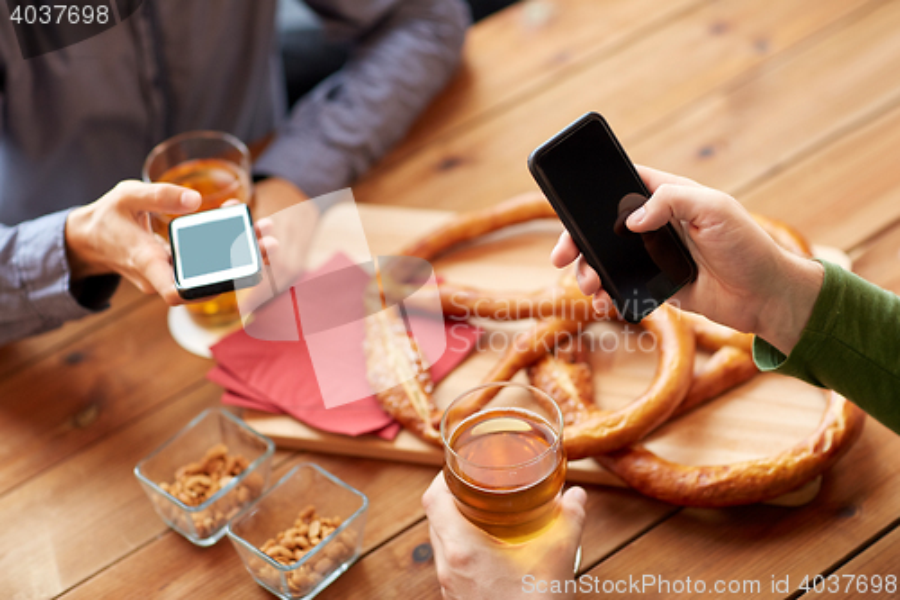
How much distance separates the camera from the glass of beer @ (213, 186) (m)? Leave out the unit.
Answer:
0.98
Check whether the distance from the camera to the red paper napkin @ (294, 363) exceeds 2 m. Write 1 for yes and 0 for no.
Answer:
0
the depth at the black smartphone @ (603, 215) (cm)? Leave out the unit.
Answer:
81
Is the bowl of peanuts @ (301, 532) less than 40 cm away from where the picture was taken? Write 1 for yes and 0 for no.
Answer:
0
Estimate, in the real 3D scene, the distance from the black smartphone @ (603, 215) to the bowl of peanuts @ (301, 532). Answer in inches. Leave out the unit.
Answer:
11
